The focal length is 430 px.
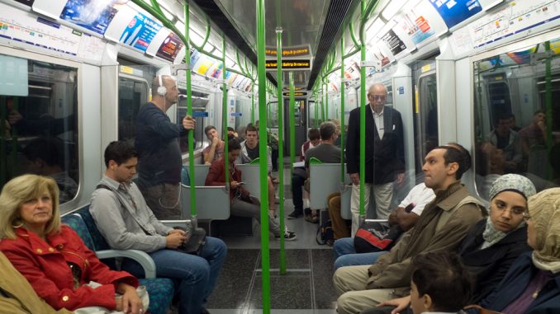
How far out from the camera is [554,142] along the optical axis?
9.50 ft

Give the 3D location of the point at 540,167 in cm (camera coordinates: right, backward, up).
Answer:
(186, -304, -8)

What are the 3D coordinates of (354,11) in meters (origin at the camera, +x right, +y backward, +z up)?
(0.84, -4.79, 1.63)

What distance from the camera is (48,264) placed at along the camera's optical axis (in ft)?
7.17

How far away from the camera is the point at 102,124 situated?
407cm

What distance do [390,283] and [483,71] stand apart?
2234 millimetres

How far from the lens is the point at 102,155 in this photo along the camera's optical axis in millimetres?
4102

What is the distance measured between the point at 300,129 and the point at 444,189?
13.1 metres

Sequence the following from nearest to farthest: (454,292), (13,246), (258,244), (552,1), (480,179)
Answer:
(454,292), (13,246), (552,1), (480,179), (258,244)

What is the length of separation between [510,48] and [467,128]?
0.90 m

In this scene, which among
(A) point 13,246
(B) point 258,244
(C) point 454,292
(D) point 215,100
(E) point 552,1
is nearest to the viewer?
(C) point 454,292

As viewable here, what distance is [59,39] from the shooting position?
3.53 m

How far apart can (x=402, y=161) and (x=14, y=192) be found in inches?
119

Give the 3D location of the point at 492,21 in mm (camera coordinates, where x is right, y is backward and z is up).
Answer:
(1793, -3592, 1142)

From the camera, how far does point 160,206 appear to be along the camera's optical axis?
3770mm

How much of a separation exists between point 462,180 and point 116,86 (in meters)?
3.43

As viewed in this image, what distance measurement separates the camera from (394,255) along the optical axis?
8.97ft

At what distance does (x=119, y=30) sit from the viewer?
14.6 feet

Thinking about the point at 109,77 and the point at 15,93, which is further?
the point at 109,77

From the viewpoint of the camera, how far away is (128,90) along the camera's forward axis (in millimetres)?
4055

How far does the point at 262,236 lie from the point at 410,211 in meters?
1.59

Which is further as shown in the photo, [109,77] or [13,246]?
[109,77]
